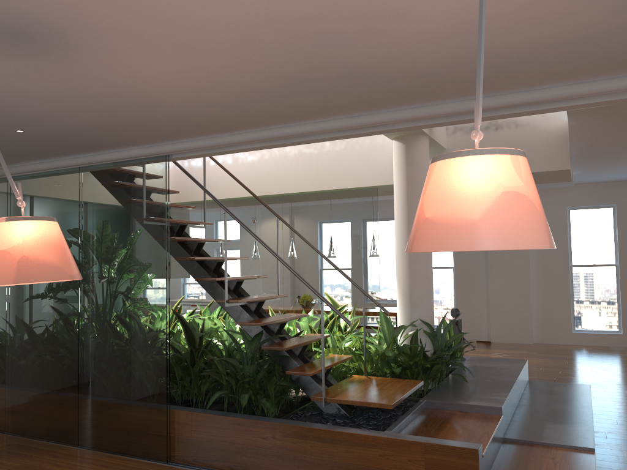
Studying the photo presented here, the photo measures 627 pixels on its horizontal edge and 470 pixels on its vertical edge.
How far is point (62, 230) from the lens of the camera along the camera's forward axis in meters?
4.55

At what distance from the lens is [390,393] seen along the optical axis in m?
3.79

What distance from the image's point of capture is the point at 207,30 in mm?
2089

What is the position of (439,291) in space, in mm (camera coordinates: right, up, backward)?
(2379, -1071, -10268)

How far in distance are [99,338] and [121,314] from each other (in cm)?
31

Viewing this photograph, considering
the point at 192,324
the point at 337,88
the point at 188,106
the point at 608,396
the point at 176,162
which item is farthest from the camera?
the point at 608,396

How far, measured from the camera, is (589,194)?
30.0ft

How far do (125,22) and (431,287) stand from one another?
3.52 m

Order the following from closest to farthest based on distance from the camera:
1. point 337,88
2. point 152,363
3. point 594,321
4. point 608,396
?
point 337,88 → point 152,363 → point 608,396 → point 594,321

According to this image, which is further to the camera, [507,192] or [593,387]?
[593,387]

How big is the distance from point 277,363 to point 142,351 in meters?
1.02

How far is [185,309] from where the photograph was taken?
23.1ft

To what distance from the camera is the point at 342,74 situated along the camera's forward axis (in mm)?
2594

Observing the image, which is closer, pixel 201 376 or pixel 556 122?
pixel 201 376

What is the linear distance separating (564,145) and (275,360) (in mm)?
3260

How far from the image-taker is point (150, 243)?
13.5ft

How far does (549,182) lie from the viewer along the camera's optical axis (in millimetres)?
5763

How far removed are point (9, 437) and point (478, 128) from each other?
4.94m

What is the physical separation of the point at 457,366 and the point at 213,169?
3.68 m

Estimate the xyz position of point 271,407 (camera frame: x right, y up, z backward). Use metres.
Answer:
(-0.29, -1.19, -3.74)

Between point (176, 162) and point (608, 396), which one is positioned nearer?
point (176, 162)

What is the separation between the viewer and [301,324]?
5399 millimetres

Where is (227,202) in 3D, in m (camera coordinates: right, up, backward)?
(-1.08, 0.40, -6.83)
